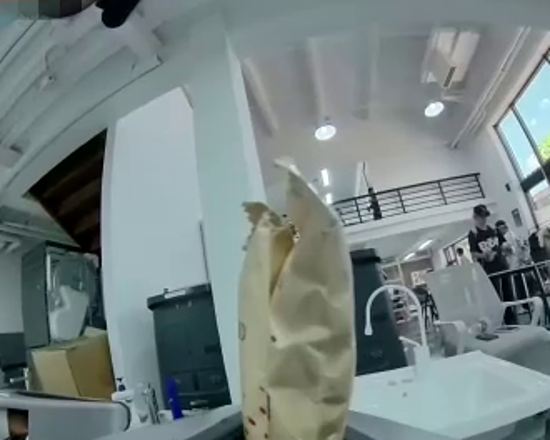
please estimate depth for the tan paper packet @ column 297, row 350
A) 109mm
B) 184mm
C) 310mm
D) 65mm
D) 65mm

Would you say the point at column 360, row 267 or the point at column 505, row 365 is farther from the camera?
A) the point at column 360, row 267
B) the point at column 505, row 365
A) the point at column 360, row 267

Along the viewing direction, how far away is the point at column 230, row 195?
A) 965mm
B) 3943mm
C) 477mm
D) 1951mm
A) 965mm

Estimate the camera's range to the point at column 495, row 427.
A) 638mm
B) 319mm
B) 319mm

